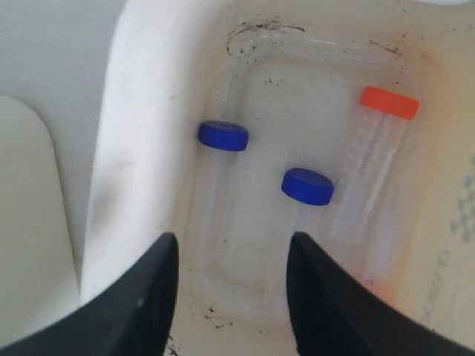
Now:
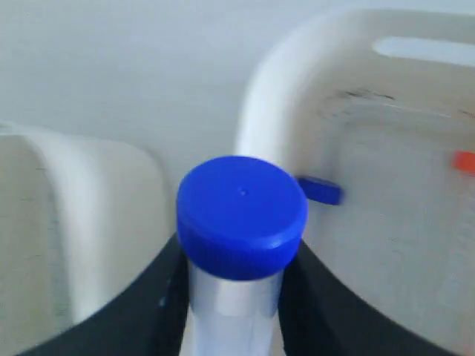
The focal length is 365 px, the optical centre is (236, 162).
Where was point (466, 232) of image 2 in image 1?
[370, 168]
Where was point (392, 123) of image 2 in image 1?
[301, 58]
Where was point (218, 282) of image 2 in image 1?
moved
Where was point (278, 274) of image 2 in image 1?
on the gripper
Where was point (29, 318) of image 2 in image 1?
out of view
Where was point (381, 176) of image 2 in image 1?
[290, 116]
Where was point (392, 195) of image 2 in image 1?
[301, 135]
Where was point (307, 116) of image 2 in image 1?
[212, 52]
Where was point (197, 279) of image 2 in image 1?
moved
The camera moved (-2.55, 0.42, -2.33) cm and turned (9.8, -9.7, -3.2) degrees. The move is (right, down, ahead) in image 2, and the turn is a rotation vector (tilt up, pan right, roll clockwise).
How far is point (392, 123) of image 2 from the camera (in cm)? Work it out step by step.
Match in image 1: (301, 58)
Lens distortion: small
With the camera's turn undone = (301, 58) rotated by (-9.8, 9.7, 3.2) degrees = (368, 125)
Shift in x = 368 - 392 = -24 px
Pixels from centre = 368 - 236 = 132 px
Depth = (focal length × move right - pixels from centre × move ahead) / shift = (365 × (-2.55) - 132 × (-2.33)) / (-24) = (-930.75 - (-307.56)) / (-24) = -623.19 / (-24) = 26.0 cm
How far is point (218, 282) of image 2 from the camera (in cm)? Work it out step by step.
Match in image 1: it moved, so can't triangulate
Depth by eye ≈ 8.6 cm
